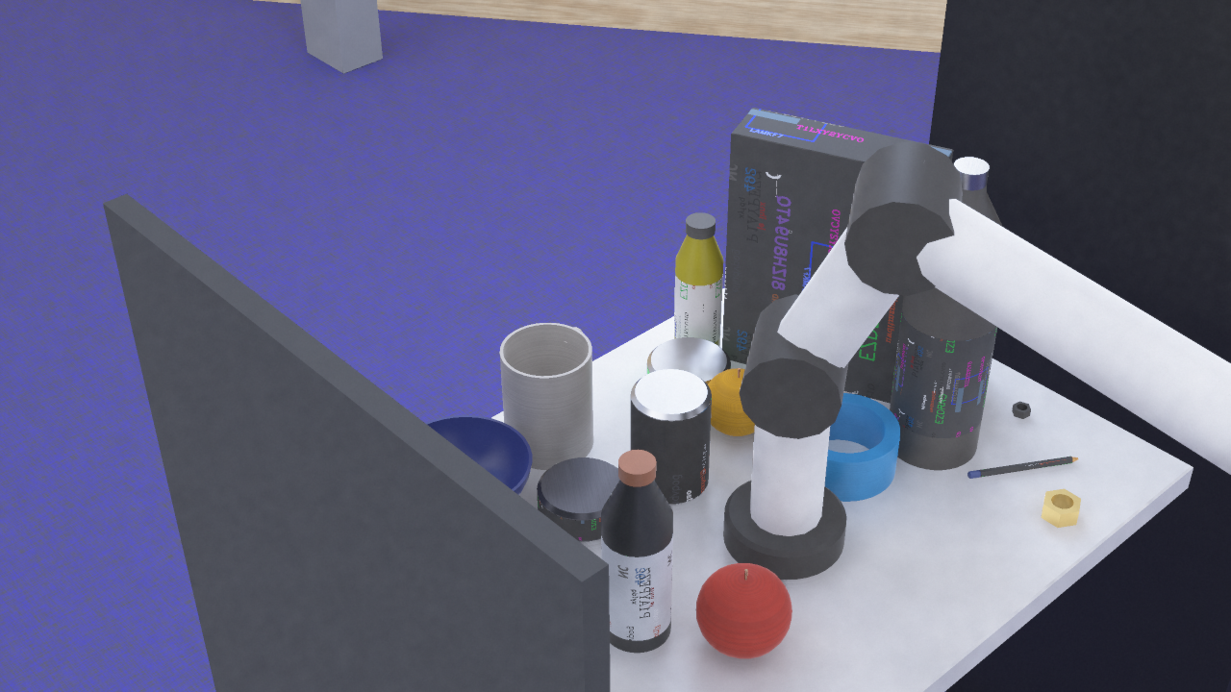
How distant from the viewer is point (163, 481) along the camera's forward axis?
2.795 metres

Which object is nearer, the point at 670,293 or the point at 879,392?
the point at 879,392

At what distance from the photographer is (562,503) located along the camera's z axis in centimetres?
145.4

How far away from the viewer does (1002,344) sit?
2020mm

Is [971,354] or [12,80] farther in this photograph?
[12,80]

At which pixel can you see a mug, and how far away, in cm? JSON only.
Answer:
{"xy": [549, 400], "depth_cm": 149.2}

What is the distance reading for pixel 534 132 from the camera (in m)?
3.777

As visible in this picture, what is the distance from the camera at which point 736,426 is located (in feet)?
5.082

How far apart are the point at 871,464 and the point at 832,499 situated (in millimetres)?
56

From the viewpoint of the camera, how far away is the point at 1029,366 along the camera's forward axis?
2.001m

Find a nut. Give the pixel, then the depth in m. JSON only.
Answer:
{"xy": [1021, 409], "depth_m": 1.611}

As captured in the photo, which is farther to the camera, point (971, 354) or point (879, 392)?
point (879, 392)

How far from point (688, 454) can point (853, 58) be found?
2789 mm

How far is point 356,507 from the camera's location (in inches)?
42.40

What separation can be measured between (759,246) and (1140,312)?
1.659 ft

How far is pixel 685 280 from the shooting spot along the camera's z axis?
163.0 centimetres

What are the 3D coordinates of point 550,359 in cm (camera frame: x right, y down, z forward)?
(-6.3, 1.4, 156.8)

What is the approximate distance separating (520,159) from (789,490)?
2385 millimetres

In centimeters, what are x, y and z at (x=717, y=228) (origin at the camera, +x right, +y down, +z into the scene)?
(21.9, -25.2, 343.6)
